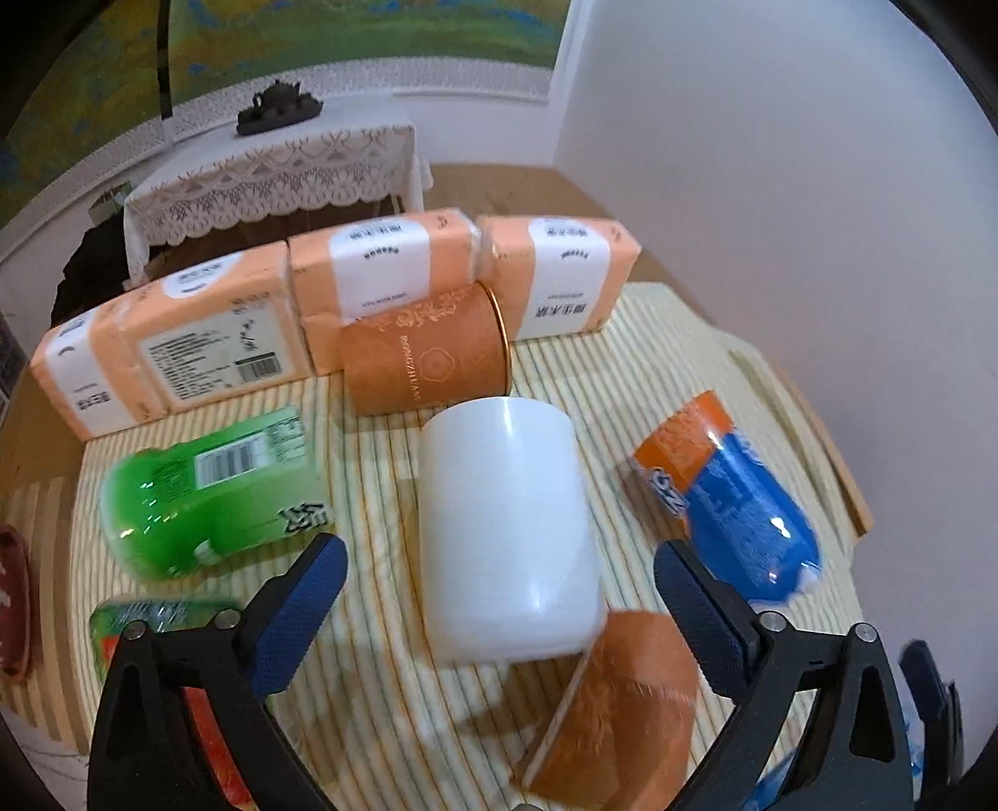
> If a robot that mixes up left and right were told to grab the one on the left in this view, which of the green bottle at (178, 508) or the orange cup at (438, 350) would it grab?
The orange cup.
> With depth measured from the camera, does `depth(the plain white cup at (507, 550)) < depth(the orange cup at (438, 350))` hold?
Yes.
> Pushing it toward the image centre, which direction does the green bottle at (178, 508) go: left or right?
Right.
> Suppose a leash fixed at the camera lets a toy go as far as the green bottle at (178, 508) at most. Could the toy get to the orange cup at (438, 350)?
No.
